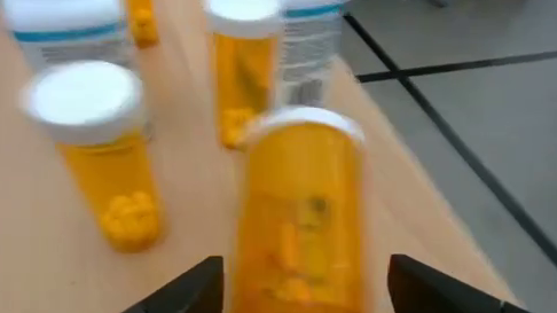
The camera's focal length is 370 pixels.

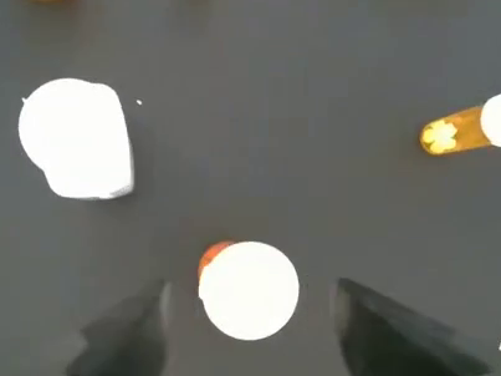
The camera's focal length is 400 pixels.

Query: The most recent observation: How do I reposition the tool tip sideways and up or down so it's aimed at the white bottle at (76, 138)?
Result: I'd say 6.2 centimetres to the left and 3.4 centimetres up.
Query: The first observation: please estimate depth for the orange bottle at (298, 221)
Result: Around 10.3 centimetres.
